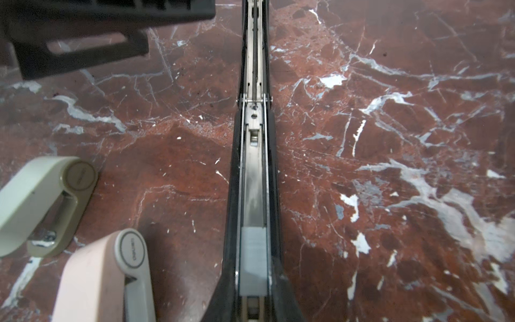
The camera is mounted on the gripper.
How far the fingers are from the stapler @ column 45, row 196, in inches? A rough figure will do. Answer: The stapler @ column 45, row 196 lies roughly 5 inches from the fingertips.
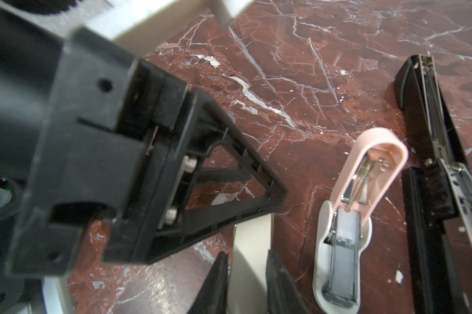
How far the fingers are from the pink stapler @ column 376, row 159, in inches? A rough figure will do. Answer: The pink stapler @ column 376, row 159 lies roughly 4 inches from the fingertips.
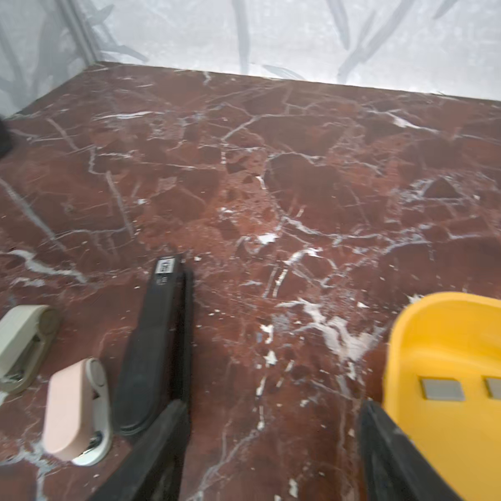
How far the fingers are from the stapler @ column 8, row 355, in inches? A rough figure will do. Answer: The stapler @ column 8, row 355 lies roughly 9 inches from the fingertips.
